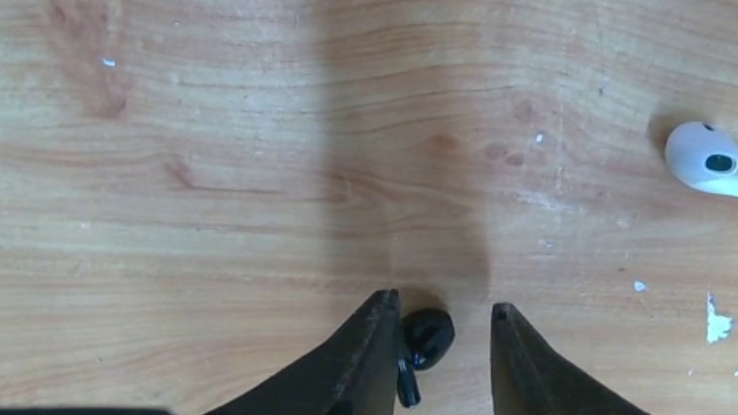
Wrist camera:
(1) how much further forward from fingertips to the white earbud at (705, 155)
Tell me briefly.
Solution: 1.5cm in the pointing direction.
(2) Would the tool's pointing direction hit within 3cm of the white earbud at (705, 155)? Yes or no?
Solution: No
